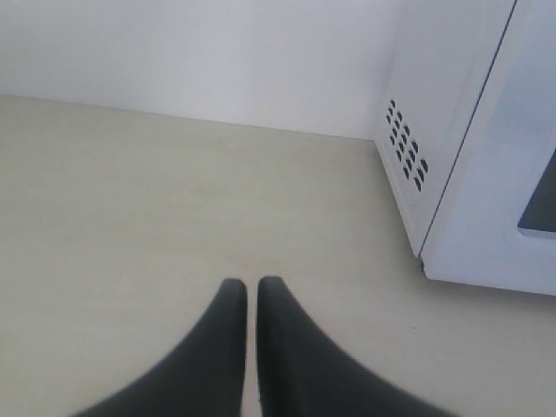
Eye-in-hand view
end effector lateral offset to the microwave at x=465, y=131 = right: 164 mm
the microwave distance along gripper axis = 261 mm
